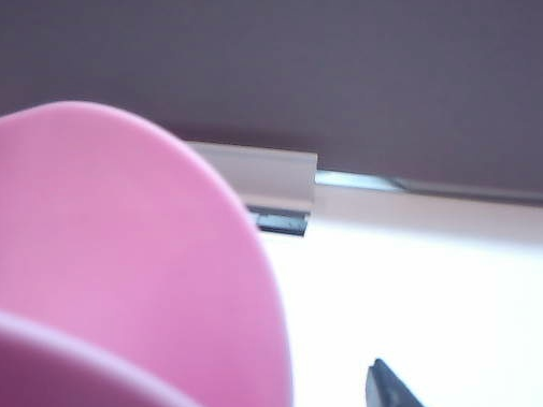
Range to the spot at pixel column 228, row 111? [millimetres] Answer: 577 millimetres
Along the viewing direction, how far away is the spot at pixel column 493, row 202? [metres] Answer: 0.582 metres
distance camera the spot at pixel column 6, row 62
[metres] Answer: 0.601 metres
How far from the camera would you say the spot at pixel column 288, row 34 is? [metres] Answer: 0.525 metres
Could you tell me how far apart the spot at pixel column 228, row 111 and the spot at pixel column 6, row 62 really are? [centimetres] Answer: 28.7 centimetres
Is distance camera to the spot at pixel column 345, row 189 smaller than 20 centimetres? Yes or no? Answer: no
